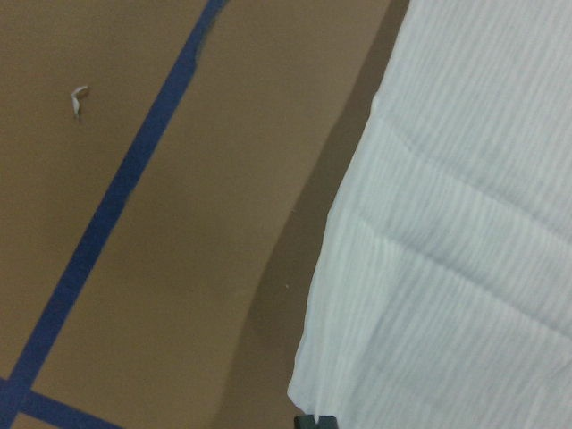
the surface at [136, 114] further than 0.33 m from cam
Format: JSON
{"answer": false}
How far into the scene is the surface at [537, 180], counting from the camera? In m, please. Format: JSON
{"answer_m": 0.205}
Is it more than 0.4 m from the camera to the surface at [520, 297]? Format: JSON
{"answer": false}
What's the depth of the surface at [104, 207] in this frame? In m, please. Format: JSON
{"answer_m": 0.179}
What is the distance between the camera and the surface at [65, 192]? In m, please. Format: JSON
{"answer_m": 0.178}
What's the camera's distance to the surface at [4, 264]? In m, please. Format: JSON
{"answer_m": 0.173}
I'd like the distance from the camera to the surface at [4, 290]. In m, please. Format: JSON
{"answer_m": 0.173}
